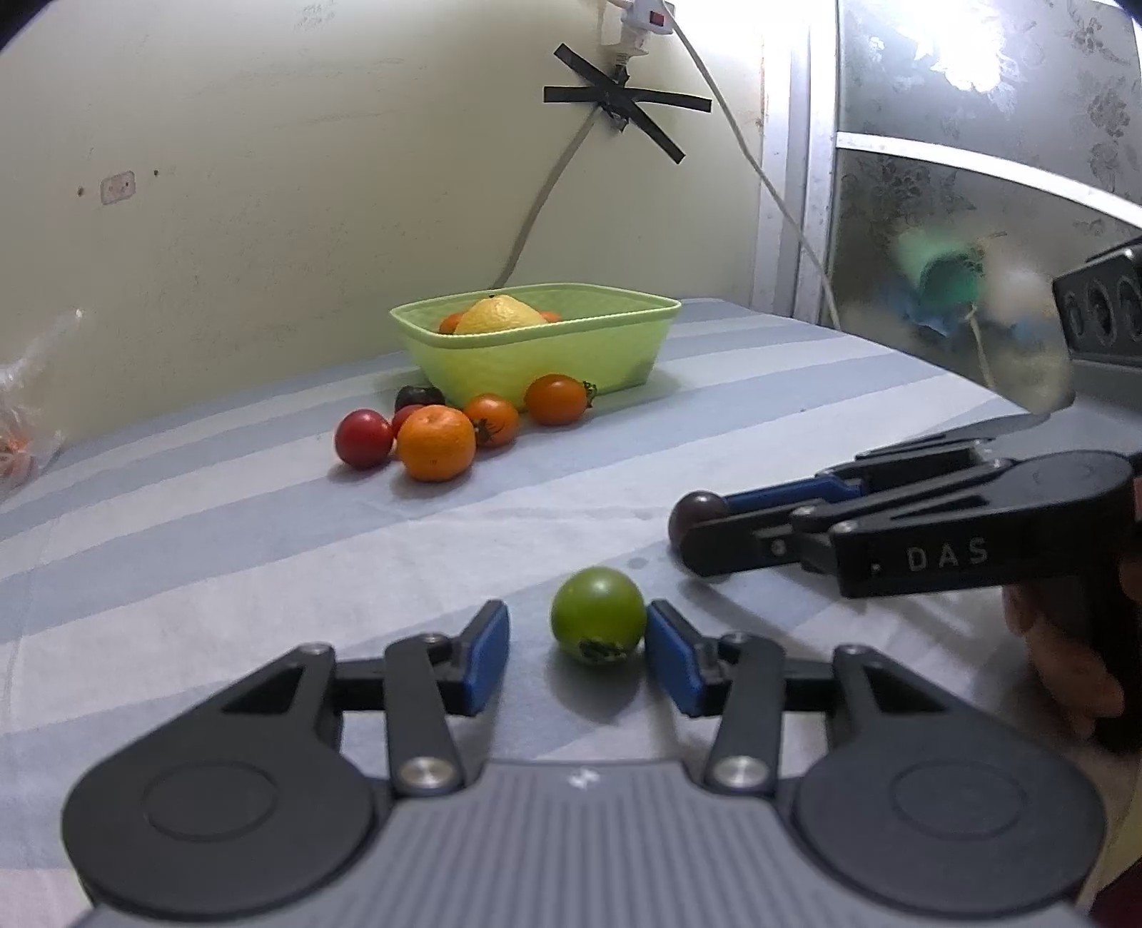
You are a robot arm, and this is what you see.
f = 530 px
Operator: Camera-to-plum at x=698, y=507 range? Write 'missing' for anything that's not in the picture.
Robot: That's 0.194 meters.
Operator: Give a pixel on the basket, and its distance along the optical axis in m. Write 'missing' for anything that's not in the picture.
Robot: x=536, y=357, 0.298 meters
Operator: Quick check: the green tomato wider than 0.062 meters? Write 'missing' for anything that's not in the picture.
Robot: No
